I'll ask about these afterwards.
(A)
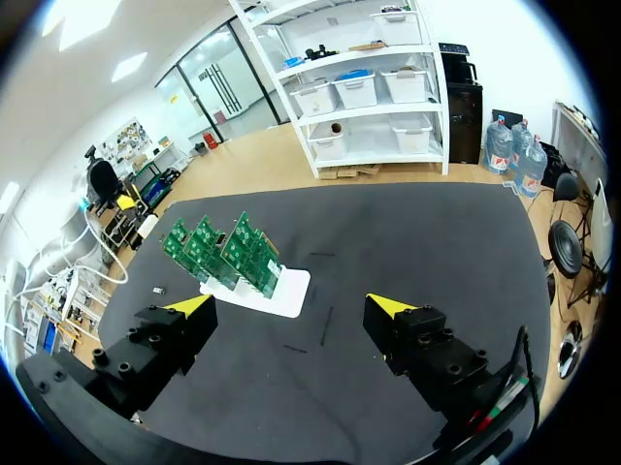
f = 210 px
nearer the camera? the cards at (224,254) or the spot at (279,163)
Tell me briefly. I'd say the cards at (224,254).
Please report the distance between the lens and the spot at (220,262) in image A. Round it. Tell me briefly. Roughly 12 inches from the viewpoint.
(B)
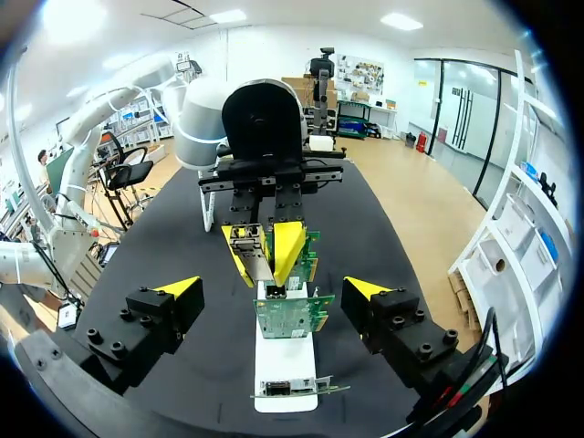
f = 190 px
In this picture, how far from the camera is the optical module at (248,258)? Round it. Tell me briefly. Maybe 4 inches.
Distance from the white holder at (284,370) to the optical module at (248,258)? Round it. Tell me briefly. approx 8 inches
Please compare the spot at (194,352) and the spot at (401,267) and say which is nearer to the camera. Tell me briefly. The spot at (194,352) is closer to the camera.
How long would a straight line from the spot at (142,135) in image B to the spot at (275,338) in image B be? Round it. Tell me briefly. Around 210 inches, point to point.
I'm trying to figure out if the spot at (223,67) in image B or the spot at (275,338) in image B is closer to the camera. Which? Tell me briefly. I'd say the spot at (275,338) in image B.
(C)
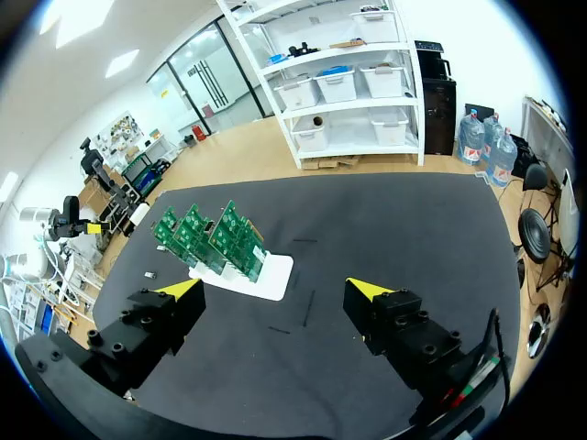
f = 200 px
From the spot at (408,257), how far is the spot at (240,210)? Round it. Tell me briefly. About 15 inches, straight-line.
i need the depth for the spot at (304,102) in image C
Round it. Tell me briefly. It's about 50 inches away.
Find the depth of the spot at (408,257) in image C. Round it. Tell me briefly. Estimated at 9 inches.
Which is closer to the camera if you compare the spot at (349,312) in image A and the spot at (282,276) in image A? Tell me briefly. That would be the spot at (349,312) in image A.
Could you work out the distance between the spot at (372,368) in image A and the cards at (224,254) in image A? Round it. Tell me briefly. I get 9 inches.
